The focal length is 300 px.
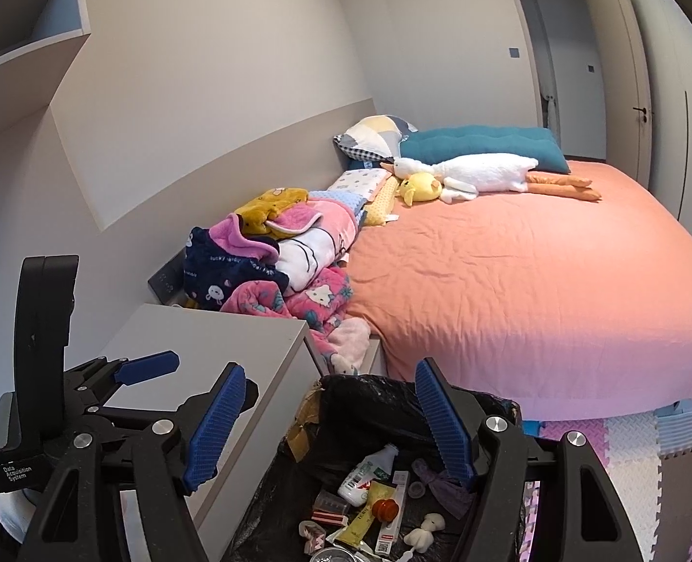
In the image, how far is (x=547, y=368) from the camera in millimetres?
661

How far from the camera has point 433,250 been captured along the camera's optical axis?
1.027 meters

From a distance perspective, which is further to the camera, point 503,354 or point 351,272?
point 351,272

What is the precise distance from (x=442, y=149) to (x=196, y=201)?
138.5cm

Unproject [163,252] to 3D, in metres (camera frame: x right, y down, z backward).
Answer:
(-0.495, -0.080, -0.703)

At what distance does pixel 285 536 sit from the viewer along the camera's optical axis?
0.329 meters

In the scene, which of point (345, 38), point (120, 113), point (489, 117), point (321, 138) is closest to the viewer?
point (120, 113)

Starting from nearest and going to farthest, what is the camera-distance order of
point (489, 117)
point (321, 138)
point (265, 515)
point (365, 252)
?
1. point (265, 515)
2. point (365, 252)
3. point (321, 138)
4. point (489, 117)

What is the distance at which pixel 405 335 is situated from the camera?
796 mm

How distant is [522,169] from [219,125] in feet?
4.367

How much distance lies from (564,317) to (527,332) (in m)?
0.127

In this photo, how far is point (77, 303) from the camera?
0.465m

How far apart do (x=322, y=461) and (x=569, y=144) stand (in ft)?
14.027

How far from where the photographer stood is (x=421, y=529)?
35.7 cm

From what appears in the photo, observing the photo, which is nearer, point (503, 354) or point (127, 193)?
point (127, 193)

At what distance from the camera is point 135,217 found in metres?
0.611

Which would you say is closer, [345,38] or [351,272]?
[351,272]

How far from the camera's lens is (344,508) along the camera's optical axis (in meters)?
0.423

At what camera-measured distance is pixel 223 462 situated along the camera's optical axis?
27.4 cm

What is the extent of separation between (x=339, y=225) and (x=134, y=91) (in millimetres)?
798

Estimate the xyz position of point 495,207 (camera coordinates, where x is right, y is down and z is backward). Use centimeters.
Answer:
(65.7, -32.2, -116.9)

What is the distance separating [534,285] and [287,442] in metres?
0.787

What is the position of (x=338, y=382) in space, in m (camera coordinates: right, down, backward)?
(-0.011, 0.162, -0.459)
